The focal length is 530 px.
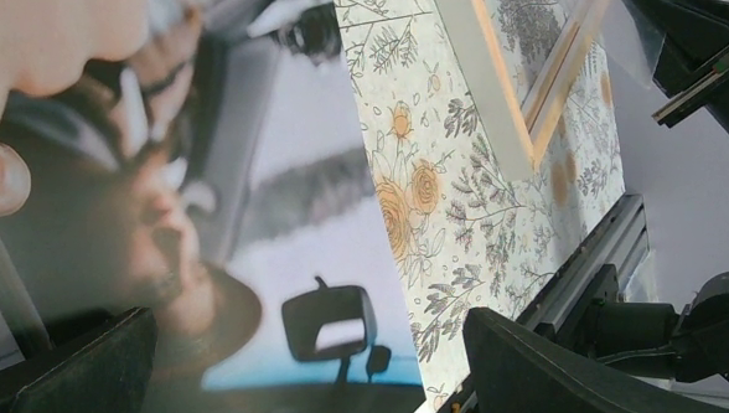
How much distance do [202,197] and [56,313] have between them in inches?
2.29

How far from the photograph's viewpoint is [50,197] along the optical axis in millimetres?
134

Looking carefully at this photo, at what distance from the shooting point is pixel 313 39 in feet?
0.731

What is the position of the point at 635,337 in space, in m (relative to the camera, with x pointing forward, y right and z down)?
(0.438, 0.216, 0.106)

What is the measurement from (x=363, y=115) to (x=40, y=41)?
14.5cm

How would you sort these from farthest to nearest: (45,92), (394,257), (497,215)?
(497,215), (394,257), (45,92)

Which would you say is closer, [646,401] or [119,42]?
[646,401]

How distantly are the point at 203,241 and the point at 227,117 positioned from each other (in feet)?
0.146

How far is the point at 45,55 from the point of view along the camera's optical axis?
138 millimetres

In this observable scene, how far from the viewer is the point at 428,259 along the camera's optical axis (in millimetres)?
289

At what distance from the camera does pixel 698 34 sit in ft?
1.199

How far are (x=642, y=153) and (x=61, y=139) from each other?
0.722 meters

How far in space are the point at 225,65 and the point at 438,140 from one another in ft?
0.507

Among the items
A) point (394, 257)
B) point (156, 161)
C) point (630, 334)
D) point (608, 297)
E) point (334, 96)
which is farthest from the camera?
point (608, 297)

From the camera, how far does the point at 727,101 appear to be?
0.378m

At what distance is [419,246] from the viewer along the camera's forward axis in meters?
0.284

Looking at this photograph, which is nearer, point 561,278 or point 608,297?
point 561,278

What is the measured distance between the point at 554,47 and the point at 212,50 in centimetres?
38.7

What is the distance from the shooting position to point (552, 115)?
42.6 cm

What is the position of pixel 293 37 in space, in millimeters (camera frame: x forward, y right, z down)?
(213, -29, -66)

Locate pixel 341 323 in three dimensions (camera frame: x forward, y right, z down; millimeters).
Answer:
(219, -10, 49)

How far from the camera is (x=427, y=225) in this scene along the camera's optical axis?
0.958ft

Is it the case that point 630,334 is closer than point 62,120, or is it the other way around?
point 62,120
